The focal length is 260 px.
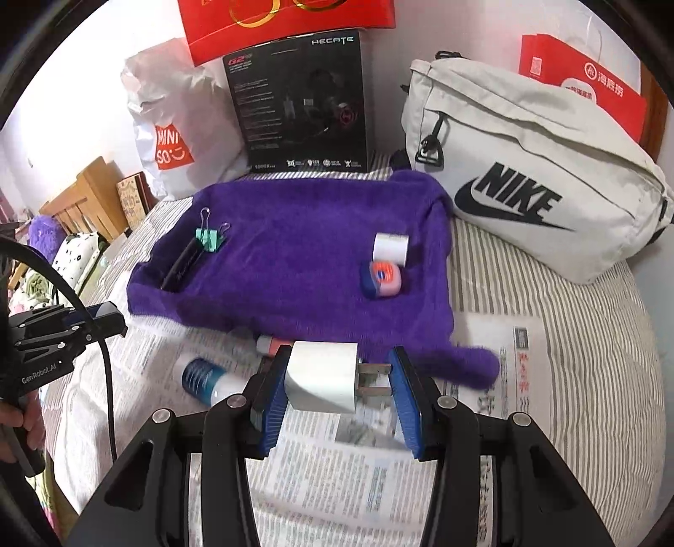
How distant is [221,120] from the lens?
0.33 metres

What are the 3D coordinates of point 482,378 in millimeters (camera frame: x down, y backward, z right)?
(69, -166, 105)

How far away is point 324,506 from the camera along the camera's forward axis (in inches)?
5.16

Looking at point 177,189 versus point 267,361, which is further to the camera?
point 177,189

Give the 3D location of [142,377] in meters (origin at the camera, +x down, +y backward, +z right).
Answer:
(0.095, -0.201, -0.211)

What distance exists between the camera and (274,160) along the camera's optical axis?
39.7 cm

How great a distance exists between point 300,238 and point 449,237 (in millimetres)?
165

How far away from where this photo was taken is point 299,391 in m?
0.10

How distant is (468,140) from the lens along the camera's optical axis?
0.22m

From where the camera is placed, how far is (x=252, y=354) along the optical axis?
214 millimetres

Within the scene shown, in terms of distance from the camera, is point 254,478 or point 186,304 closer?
point 254,478

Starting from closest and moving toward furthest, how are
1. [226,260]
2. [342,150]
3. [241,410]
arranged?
[241,410], [226,260], [342,150]

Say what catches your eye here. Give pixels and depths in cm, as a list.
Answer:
- white roll (391, 248): 23.7 cm
- white plug adapter (322, 381): 9.7 cm
- small blue-and-pink jar (381, 280): 22.1 cm
- purple towel (295, 261): 27.1 cm
- grey Nike bag (531, 177): 19.4 cm

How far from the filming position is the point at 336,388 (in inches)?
3.81

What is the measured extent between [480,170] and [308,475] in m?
0.32

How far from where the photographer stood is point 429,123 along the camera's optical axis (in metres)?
0.24

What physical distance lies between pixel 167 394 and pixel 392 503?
0.21 meters

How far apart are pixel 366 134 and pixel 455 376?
0.34 metres
